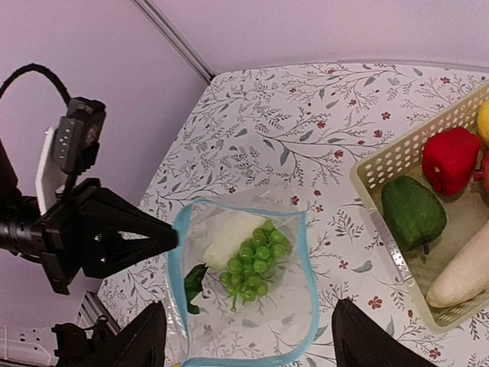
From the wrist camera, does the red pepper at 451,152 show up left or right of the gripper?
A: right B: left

A

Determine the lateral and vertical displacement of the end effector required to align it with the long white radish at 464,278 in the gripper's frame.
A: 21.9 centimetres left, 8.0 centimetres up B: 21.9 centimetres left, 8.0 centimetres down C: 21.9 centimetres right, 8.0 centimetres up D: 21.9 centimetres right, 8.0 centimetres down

D

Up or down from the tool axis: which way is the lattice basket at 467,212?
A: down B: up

A

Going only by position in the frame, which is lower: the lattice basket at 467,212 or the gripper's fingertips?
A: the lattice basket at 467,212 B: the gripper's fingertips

B

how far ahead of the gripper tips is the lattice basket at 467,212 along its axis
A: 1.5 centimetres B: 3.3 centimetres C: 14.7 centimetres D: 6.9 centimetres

C

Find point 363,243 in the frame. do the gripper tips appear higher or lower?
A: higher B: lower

B

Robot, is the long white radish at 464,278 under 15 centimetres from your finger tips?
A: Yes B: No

B

